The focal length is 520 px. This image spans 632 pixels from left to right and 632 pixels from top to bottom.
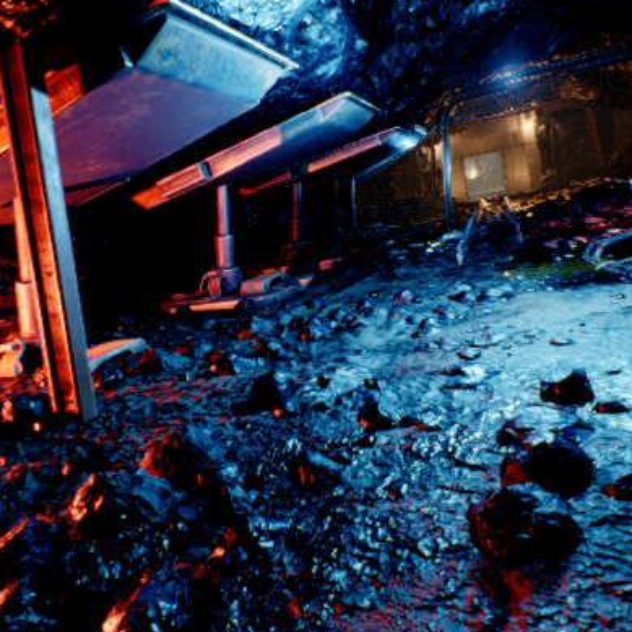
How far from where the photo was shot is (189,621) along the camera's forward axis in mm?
1526

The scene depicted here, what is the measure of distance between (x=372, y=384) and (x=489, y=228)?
873 centimetres

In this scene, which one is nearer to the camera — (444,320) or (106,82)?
(106,82)

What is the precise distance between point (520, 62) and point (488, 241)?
5272mm

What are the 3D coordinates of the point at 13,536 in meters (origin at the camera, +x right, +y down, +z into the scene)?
(-1.02, 0.73, 1.75)

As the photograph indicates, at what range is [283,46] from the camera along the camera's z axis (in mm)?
3935

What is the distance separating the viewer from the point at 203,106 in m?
3.53

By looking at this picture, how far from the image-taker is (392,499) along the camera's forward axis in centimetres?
196

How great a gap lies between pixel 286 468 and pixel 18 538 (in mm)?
1018

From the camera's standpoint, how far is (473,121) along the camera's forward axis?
22.9 meters

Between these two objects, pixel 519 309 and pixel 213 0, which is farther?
pixel 519 309

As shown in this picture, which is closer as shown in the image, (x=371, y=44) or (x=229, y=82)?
(x=229, y=82)

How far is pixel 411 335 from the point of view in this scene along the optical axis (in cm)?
421

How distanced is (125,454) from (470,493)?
5.12ft

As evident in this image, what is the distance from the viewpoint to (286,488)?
2.13 m

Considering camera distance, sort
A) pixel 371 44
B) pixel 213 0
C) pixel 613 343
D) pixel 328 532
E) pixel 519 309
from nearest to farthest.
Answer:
pixel 328 532 < pixel 213 0 < pixel 613 343 < pixel 519 309 < pixel 371 44

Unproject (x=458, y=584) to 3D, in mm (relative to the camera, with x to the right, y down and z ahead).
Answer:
(376, 711, 1518)

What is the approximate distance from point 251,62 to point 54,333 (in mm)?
2155

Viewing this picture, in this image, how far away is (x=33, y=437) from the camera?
8.84 ft

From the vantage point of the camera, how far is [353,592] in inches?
61.0

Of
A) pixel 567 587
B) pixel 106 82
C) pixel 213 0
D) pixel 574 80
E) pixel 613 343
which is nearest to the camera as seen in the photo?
pixel 567 587

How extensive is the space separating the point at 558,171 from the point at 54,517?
26368mm

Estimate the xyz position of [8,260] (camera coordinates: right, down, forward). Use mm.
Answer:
(-3933, -716, 6290)
